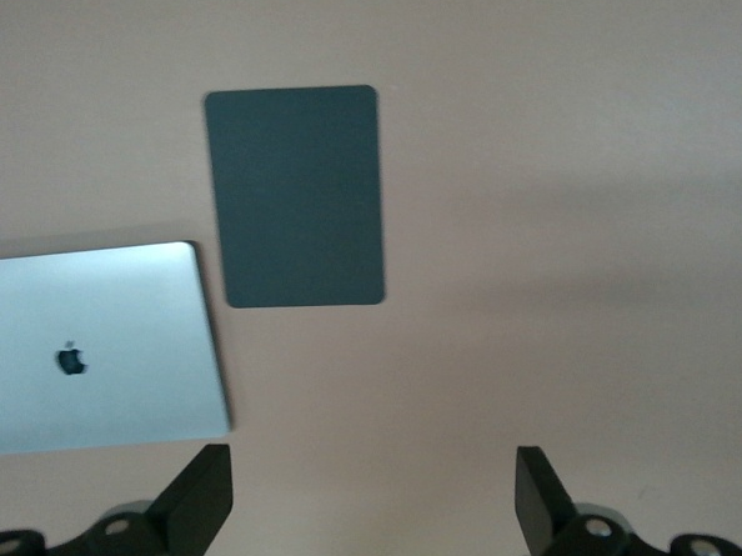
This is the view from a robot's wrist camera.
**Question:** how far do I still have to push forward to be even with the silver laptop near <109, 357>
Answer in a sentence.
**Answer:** The approach depth from the fingertips to the silver laptop near <109, 357> is about 33.3 cm.

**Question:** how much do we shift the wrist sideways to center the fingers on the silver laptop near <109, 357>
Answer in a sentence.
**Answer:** For the fingers to line up with the silver laptop near <109, 357>, the hand should shift 29.6 cm left.

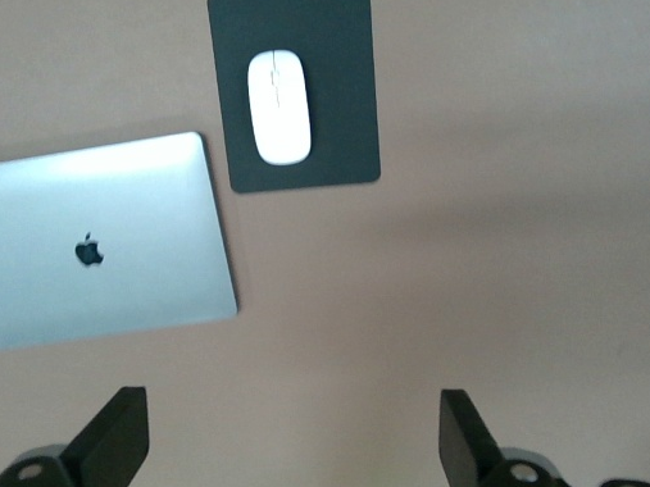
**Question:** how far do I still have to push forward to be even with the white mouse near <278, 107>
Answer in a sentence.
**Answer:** The approach depth from the fingertips to the white mouse near <278, 107> is about 35.6 cm.

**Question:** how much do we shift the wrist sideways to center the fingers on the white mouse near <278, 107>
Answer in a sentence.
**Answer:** For the fingers to line up with the white mouse near <278, 107>, the hand should shift 3.7 cm left.

